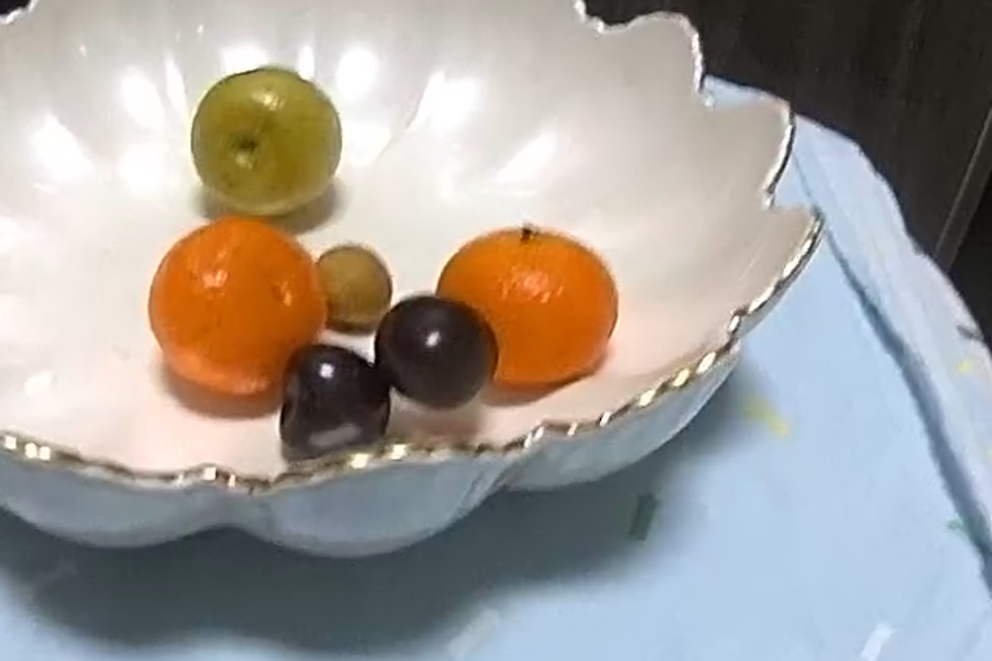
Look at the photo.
<question>The dark fruit at (431,347) stays where it is. Does the yellow-green fruit at (266,136) need to move up or down in the image to get there?</question>
<answer>down</answer>
<question>Is the dark fruit at (431,347) too wide for fingers limited to a 4 cm opening? True or false?</question>
<answer>false</answer>
<question>The yellow-green fruit at (266,136) stays put; if you carried the dark fruit at (431,347) there, would you move it right or left across the image?</question>
<answer>left</answer>
